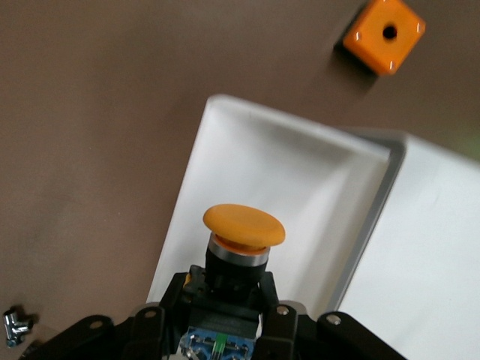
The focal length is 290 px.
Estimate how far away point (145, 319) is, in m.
0.112
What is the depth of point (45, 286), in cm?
47.2
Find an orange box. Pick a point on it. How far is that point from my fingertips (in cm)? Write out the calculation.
Where the fingertips would meet: pixel (222, 286), depth ≈ 16.4 cm
Orange box: pixel (385, 31), depth ≈ 38.0 cm
Forward = object depth − fingertip depth = 38.0 − 16.4 = 21.6 cm
Right of the fingertips ≈ 20.1 cm
Down from the fingertips ≈ -25.7 cm
Straight-line distance = √(forward² + right² + down²) = √(21.6² + 20.1² + (-25.7)²) = 39.1 cm
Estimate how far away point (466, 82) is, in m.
0.469
